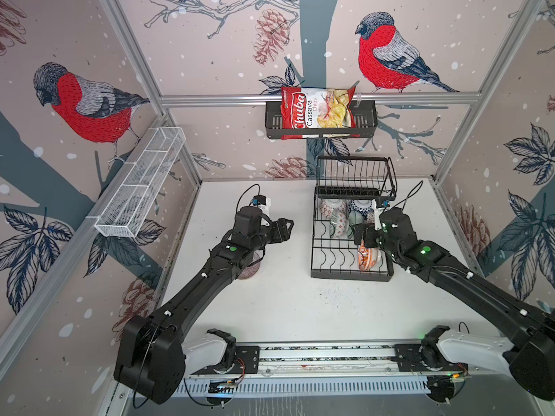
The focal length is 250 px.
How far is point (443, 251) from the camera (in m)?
0.56
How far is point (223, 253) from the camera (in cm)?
58.4
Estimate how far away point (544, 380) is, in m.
0.40
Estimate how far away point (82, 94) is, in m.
0.65
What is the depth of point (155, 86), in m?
0.90
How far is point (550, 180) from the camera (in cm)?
68.6
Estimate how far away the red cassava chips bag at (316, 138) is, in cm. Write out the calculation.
Actual size ≈ 24.5 cm
Edge pixels: (282, 139), (350, 137)
Apparent size = √((350 − 282)² + (139 − 137)²) = 68 px
Depth = focal length × actual size / apparent size = 250 × 24.5 / 68 = 90.1 cm
